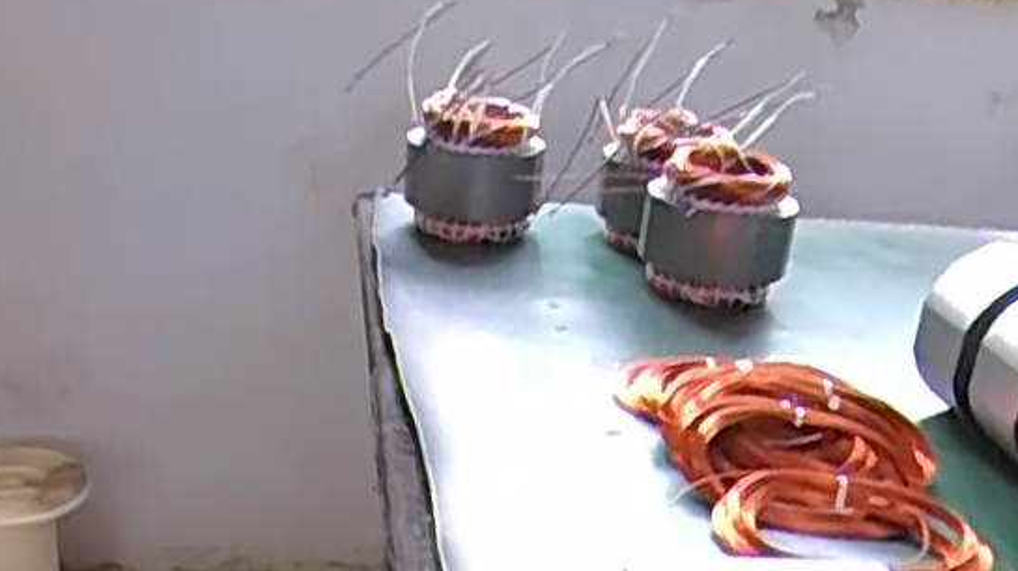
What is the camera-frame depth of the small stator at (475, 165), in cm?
137.7
